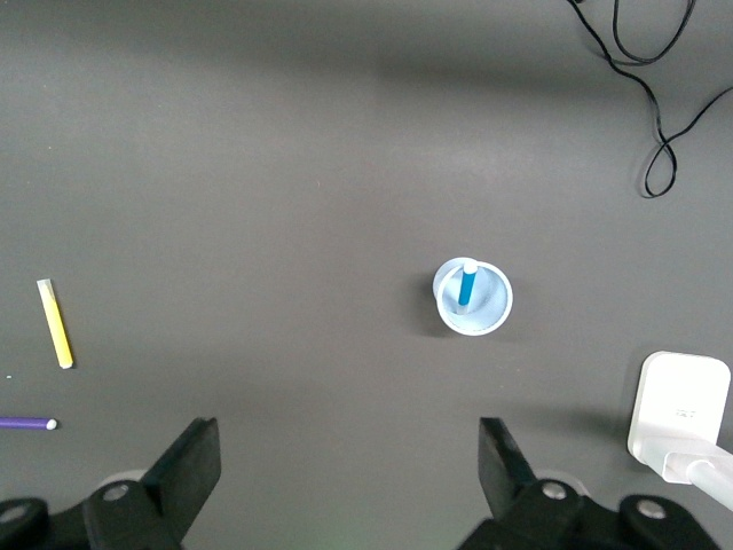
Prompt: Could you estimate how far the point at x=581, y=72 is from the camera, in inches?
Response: From where the picture was taken, the point at x=581, y=72 is about 23.1 in away.

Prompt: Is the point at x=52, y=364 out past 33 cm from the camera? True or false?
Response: True

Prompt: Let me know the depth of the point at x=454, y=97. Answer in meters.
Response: In camera coordinates, the point at x=454, y=97 has a depth of 0.594 m.

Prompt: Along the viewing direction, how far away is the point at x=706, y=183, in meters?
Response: Looking through the camera, the point at x=706, y=183 is about 0.603 m away.

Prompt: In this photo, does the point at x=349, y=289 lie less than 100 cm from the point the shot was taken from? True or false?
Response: True

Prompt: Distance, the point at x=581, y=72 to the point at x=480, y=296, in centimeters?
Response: The straight-line distance between the point at x=581, y=72 and the point at x=480, y=296 is 32.8 cm.

